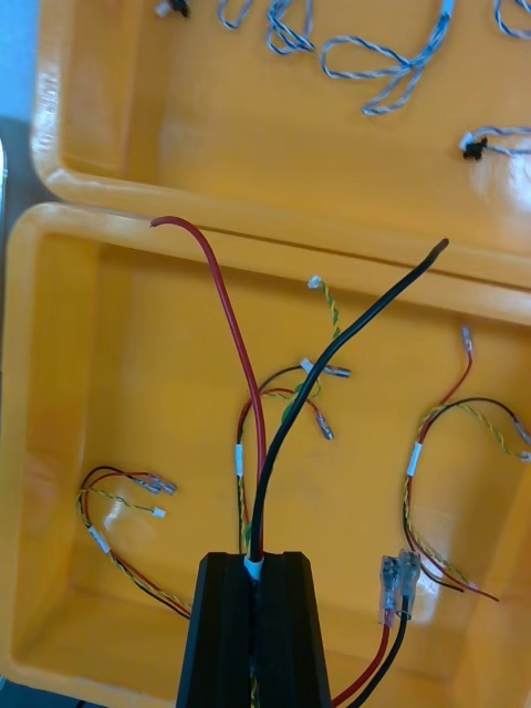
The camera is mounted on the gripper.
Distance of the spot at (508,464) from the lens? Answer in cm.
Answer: 28 cm
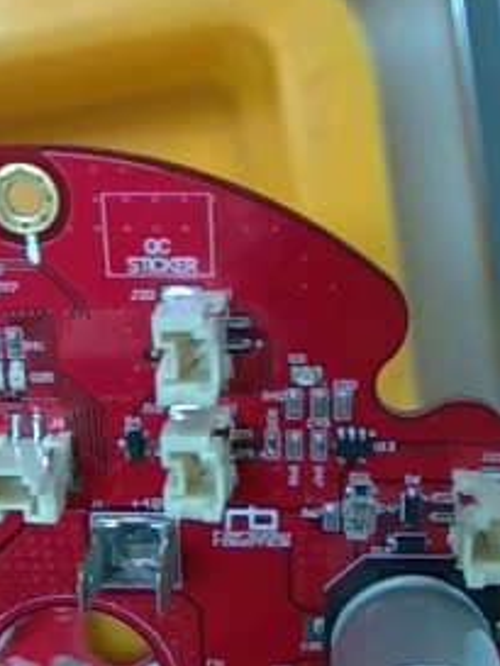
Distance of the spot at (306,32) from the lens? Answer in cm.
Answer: 16 cm
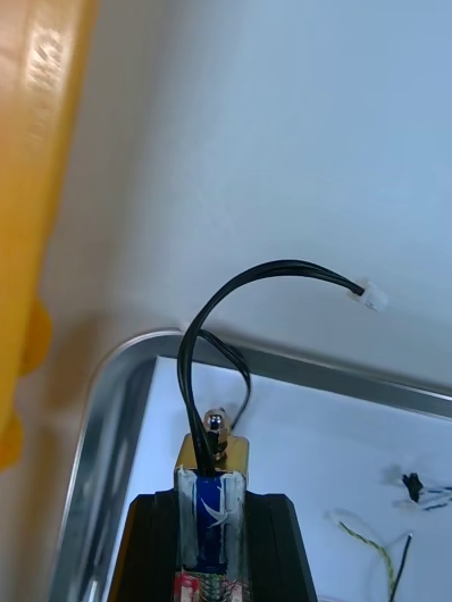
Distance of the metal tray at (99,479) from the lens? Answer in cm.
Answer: 22 cm
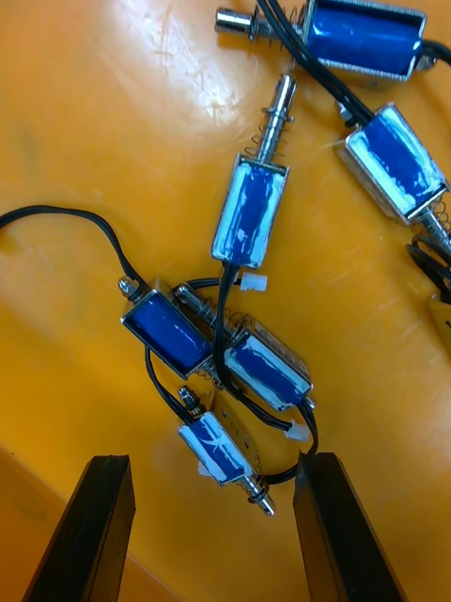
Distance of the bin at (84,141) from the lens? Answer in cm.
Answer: 11 cm
